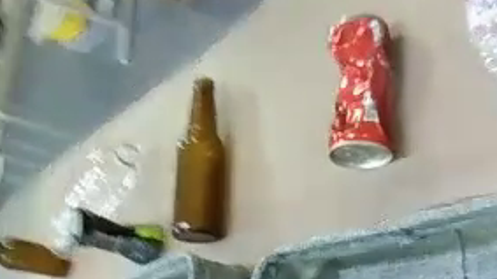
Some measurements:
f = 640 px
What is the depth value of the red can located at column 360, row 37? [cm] 50.6 cm
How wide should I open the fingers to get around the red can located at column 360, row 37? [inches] 1.8 in
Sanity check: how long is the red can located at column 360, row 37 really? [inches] 5.1 in
